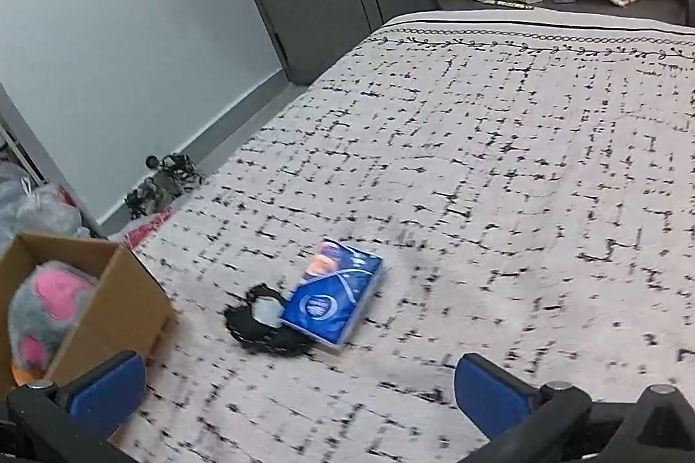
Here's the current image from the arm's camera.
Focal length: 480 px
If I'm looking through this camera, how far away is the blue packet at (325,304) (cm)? 33.8
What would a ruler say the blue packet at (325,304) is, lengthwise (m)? 0.072
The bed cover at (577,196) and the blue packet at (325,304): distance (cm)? 21.2
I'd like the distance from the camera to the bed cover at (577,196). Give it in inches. 12.9
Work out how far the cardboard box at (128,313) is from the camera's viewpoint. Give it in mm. 345
